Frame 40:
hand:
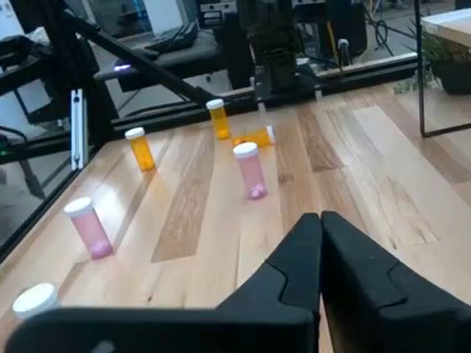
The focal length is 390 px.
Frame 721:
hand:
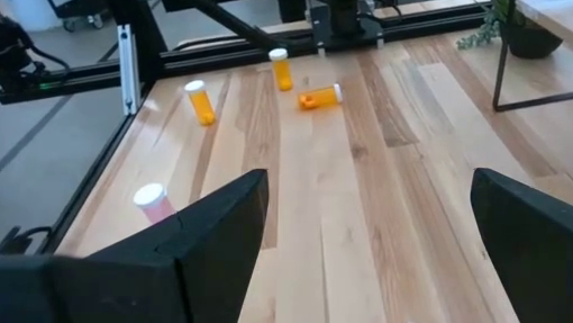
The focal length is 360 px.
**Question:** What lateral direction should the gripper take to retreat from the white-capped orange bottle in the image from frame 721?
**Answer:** right

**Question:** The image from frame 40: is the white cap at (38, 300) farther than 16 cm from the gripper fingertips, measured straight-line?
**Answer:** yes

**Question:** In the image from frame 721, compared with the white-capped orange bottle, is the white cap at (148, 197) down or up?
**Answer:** down

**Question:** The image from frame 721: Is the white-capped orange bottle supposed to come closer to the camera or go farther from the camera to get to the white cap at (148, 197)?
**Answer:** closer

